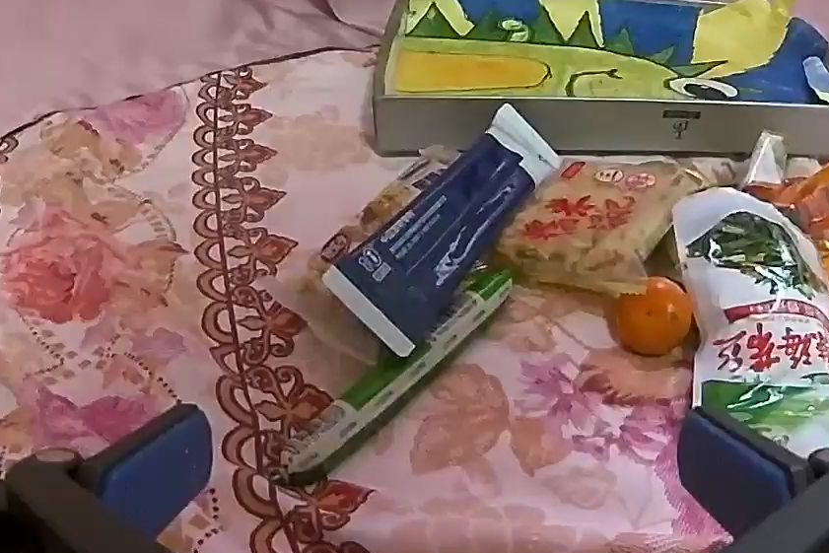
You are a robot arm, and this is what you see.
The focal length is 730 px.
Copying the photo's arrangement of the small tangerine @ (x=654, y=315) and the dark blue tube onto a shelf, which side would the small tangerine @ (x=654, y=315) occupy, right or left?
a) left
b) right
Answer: b
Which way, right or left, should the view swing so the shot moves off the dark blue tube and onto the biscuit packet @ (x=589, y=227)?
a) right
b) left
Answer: a
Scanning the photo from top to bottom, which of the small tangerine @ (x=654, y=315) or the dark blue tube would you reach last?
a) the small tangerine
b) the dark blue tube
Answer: a
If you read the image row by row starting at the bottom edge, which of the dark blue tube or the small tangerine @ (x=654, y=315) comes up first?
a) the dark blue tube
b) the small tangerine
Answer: b
